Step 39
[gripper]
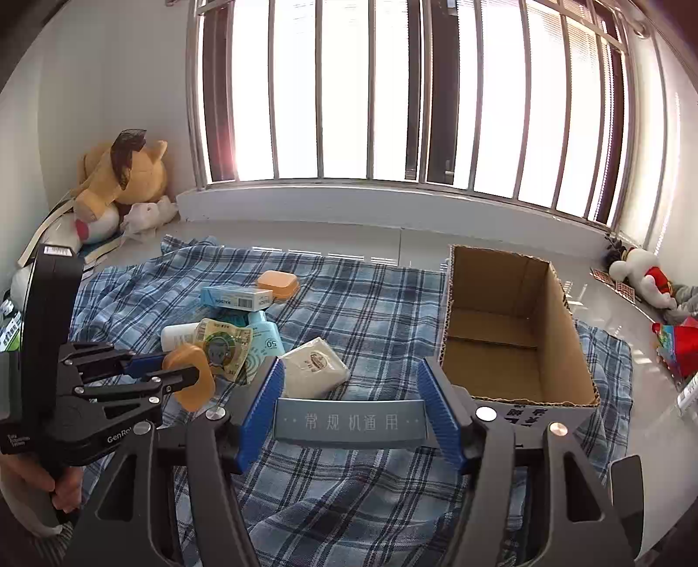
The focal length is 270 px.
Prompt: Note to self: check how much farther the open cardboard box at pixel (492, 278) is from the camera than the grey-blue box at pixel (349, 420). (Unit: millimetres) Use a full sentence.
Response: The open cardboard box at pixel (492, 278) sits deeper in the scene than the grey-blue box at pixel (349, 420), by 198 mm.

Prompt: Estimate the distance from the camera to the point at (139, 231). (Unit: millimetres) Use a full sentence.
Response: The camera sees the point at (139, 231) at a depth of 583 mm.

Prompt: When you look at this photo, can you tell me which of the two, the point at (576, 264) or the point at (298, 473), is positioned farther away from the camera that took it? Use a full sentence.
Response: Out of the point at (576, 264) and the point at (298, 473), the one further from the camera is the point at (576, 264).

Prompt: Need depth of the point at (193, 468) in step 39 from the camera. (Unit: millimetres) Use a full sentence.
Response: Relative to the camera, the point at (193, 468) in step 39 sits at a depth of 50 mm.

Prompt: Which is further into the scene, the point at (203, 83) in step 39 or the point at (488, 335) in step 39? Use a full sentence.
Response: Out of the point at (203, 83) in step 39 and the point at (488, 335) in step 39, the one further from the camera is the point at (203, 83) in step 39.

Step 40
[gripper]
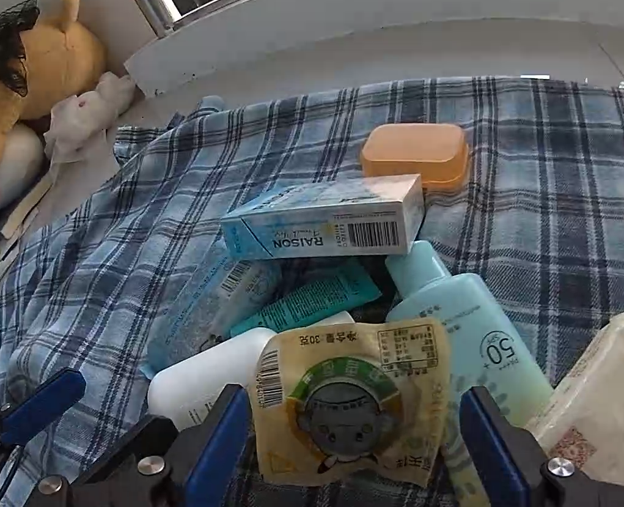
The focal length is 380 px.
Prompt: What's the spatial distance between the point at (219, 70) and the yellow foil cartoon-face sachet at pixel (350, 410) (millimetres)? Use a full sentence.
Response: The distance of the point at (219, 70) from the yellow foil cartoon-face sachet at pixel (350, 410) is about 526 mm.

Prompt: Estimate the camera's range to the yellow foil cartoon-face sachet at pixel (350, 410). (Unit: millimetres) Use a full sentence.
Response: The yellow foil cartoon-face sachet at pixel (350, 410) sits 114 mm from the camera.

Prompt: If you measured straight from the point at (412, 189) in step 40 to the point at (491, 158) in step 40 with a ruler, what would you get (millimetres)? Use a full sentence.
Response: The distance separating the point at (412, 189) in step 40 and the point at (491, 158) in step 40 is roughly 71 mm.

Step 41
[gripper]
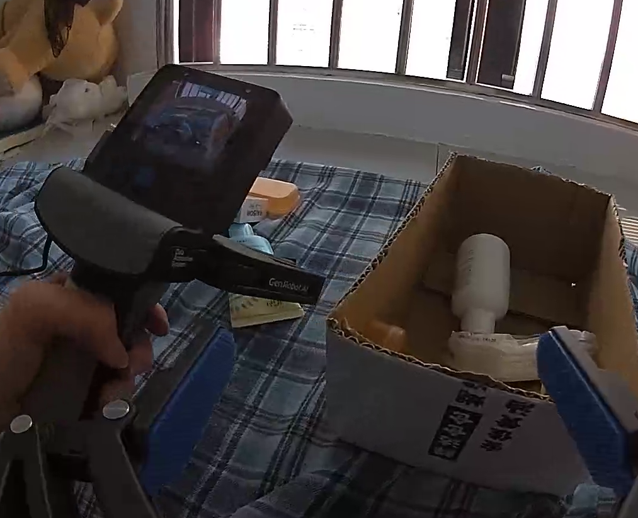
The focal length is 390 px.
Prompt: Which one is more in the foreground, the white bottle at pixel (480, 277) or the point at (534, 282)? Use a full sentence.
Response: The white bottle at pixel (480, 277) and the point at (534, 282) differ in depth, and the closer of them is the white bottle at pixel (480, 277).

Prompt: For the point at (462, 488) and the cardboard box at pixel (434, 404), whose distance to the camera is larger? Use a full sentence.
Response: Of the pair the point at (462, 488) and the cardboard box at pixel (434, 404), the one farther out is the point at (462, 488).

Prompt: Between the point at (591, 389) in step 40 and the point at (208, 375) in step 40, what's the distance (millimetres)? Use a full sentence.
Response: The estimated distance from the point at (208, 375) in step 40 to the point at (591, 389) in step 40 is 131 mm.

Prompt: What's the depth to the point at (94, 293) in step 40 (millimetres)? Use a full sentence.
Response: The camera depth at the point at (94, 293) in step 40 is 238 mm.

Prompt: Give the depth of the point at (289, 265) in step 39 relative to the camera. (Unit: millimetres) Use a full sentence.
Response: The distance between the lens and the point at (289, 265) in step 39 is 436 mm.

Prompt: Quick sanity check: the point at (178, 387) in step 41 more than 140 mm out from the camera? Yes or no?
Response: no

